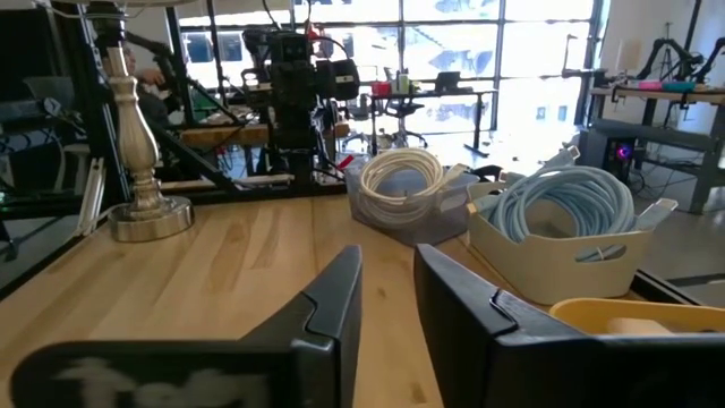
After going 20 cm forward, am I still short of the translucent grey bin at (442, 224)? Reply YES or NO. YES
Please tell me how far I should go up or down in the gripper's frame to center on the yellow plastic bin at (603, 316). Answer in a sentence. Viewed through the wrist-mounted camera, the yellow plastic bin at (603, 316) is displaced vertically from the gripper's boresight by 11.4 cm down.
What is the depth gap between the gripper fingertips and the yellow plastic bin at (603, 316), along the approach direction only? Answer in a sentence. In the gripper's forward direction, the gap from the tips to the yellow plastic bin at (603, 316) measures 12.1 cm.
Which direction, left or right, aligns the end effector with the yellow plastic bin at (603, 316)? Answer in a sentence. Relative to the end effector, the yellow plastic bin at (603, 316) falls on the right.
